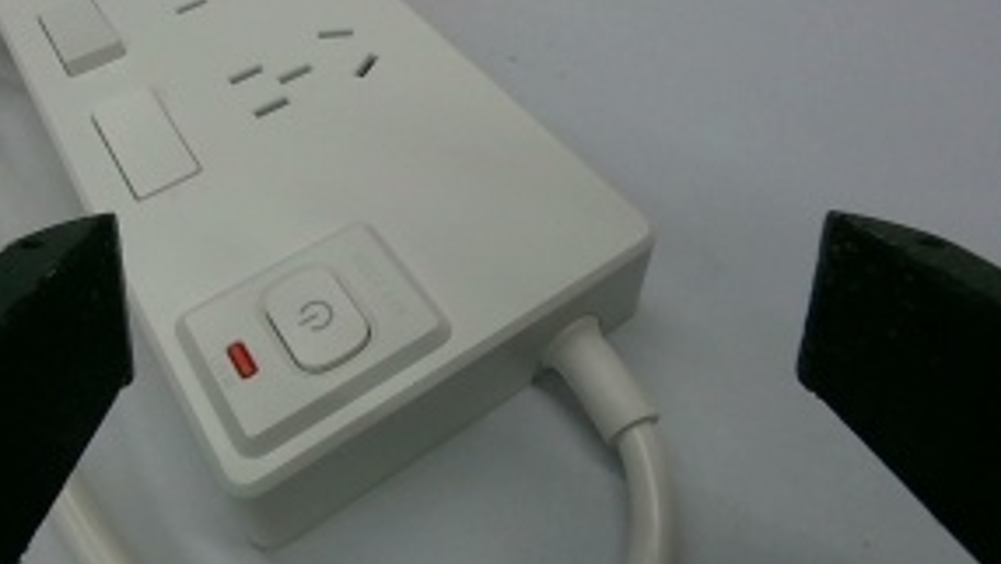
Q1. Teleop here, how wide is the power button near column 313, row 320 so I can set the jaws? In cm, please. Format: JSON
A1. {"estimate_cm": 1.3}

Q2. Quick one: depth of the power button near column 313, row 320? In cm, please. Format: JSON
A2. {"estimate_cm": 12.5}

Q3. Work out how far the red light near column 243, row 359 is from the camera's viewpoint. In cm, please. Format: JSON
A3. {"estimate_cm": 12.1}

